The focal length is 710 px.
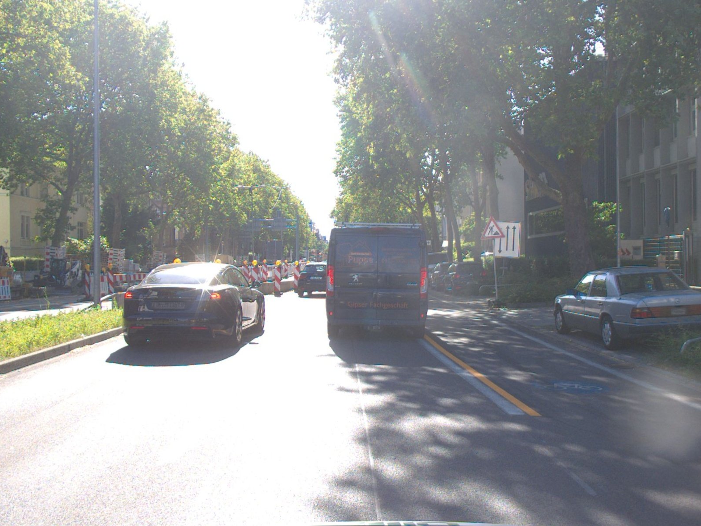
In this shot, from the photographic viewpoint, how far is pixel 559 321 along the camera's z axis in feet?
52.7

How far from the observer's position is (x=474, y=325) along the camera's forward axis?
1779cm

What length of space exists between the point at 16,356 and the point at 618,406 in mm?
8127

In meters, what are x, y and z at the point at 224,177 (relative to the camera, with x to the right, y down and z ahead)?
(-12.78, -8.25, 71.98)

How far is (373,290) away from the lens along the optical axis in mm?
13470

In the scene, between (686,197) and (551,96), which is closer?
(551,96)

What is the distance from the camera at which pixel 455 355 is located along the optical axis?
11.9 metres

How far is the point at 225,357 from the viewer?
1145 centimetres

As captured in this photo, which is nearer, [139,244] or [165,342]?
[165,342]

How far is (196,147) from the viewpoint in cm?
6115

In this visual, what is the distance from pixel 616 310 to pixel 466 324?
535 cm

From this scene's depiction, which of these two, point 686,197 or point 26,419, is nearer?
point 26,419

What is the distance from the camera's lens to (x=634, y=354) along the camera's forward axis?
12.1 meters

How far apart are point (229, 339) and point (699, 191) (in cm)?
2723

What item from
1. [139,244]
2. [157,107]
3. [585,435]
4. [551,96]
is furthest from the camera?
[139,244]

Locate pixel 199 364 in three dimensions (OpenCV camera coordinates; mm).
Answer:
(-2275, 1455, 10728)

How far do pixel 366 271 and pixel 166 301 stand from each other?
12.6ft

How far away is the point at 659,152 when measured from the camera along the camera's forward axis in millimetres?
36882

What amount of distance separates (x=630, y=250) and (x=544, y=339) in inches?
845

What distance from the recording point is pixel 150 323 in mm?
11286

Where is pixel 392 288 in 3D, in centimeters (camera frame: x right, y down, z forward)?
(81, 45, 1348)

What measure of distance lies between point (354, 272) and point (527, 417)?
667 cm

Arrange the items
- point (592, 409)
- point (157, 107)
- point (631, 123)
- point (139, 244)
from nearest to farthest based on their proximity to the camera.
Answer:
point (592, 409) < point (631, 123) < point (157, 107) < point (139, 244)
